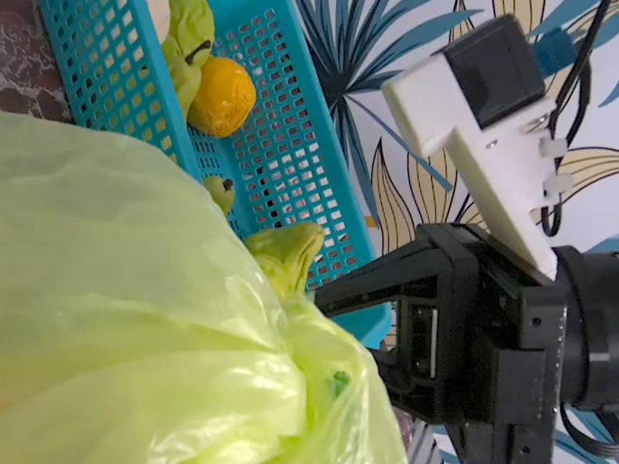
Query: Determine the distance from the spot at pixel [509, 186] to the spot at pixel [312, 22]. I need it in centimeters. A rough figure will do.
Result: about 67 cm
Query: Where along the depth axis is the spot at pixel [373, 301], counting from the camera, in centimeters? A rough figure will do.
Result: about 23 cm
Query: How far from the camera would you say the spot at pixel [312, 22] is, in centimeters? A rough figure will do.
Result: about 83 cm
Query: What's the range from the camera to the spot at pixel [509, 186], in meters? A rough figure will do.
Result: about 0.22 m
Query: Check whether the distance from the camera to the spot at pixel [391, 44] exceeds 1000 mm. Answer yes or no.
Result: no
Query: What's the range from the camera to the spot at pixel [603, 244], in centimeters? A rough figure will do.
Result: about 74 cm
